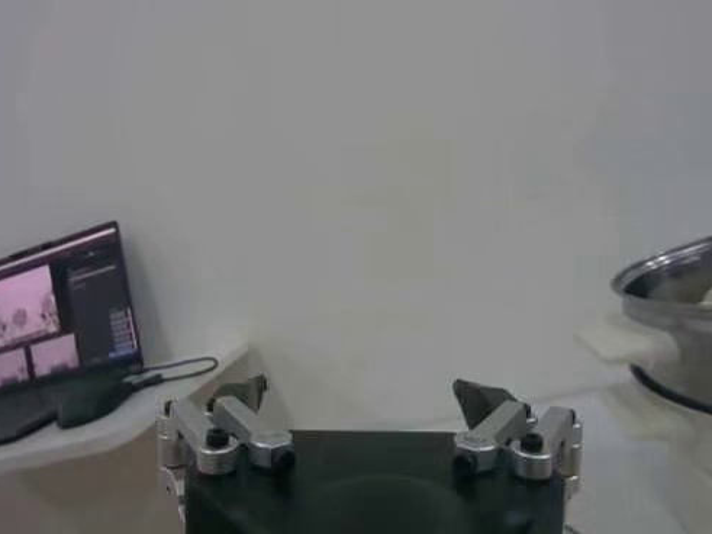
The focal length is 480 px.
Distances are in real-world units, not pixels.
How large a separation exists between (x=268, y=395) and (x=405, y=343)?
246 millimetres

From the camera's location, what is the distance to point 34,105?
2.827ft

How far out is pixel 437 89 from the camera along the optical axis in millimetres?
726

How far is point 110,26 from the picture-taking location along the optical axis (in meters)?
0.827

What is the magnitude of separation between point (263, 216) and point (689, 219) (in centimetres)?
62.4

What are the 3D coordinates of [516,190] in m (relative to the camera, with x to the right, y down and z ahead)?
(0.235, -0.111, 0.711)

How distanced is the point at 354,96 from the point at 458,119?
0.165 meters

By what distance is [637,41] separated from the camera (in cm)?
67.0

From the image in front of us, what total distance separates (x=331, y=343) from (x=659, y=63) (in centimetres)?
61.5

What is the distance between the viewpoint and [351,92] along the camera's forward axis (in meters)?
0.750

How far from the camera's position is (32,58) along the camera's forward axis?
85.9cm

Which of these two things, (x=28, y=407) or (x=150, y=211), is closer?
(x=28, y=407)

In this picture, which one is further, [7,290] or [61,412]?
[7,290]

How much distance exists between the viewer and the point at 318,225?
0.767 meters

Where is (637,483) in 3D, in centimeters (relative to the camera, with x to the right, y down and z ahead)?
(28.3, 21.8, 48.4)

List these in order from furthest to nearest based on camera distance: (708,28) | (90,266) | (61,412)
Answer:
(90,266), (708,28), (61,412)

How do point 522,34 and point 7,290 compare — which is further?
point 7,290

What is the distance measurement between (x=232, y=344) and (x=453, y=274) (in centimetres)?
38.1

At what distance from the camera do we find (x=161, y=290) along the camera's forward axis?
82.4 centimetres

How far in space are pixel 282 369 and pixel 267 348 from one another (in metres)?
0.041

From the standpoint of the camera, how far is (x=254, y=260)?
0.790 m

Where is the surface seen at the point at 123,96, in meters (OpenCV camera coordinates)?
(-0.408, -0.298, 0.826)

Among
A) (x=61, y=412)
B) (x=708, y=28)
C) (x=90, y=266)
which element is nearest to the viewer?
(x=61, y=412)
